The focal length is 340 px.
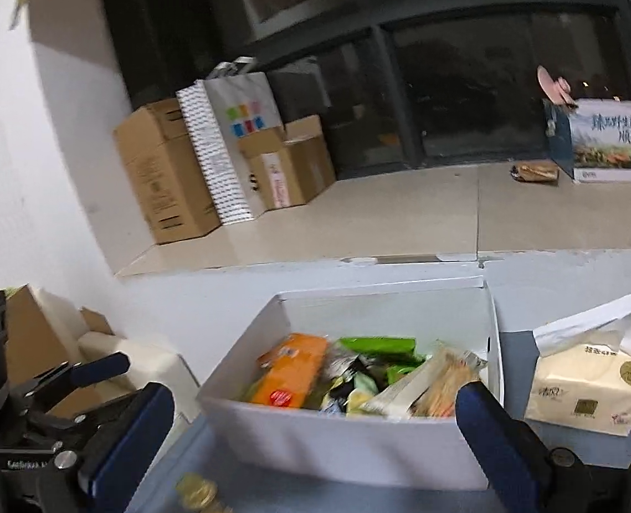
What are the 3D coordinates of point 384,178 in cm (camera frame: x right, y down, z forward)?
(18.5, -21.2, 89.3)

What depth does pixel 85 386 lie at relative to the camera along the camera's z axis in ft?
0.717

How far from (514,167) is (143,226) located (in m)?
1.025

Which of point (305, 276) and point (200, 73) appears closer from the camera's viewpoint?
point (305, 276)

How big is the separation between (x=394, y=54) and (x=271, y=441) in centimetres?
92.5

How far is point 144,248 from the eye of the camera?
95.5cm

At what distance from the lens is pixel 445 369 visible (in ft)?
0.888

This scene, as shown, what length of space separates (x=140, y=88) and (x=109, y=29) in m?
0.268

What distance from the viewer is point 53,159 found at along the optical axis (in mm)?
737

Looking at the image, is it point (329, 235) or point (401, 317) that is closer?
point (401, 317)

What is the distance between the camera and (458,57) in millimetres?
732

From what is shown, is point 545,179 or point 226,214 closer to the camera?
point 545,179

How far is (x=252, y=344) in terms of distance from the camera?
0.408 m

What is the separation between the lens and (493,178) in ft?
2.158

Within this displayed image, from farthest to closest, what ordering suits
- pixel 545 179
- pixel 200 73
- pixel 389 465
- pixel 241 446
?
pixel 200 73
pixel 545 179
pixel 241 446
pixel 389 465

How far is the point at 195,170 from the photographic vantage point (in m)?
0.854

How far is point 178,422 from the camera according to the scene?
0.829 metres

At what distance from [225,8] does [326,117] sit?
581mm

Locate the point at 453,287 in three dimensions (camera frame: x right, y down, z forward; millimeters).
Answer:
(165, 34, 381)

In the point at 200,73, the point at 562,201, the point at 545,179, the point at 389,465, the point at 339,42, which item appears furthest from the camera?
the point at 200,73

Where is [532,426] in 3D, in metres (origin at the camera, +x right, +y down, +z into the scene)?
(0.235, 0.175, 0.277)

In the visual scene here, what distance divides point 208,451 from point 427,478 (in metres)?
0.283

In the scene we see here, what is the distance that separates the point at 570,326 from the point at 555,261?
0.464ft
